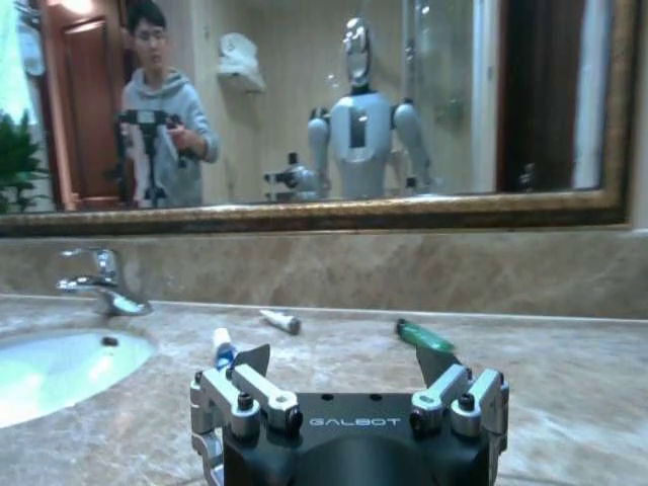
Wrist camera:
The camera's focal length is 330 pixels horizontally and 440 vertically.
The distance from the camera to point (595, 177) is fifty-eight centimetres.
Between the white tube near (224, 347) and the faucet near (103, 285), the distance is thirty-eight centimetres.
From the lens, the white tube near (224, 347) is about fifty-two centimetres away.
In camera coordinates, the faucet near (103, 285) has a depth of seventy-one centimetres.
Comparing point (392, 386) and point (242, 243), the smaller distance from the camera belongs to point (392, 386).
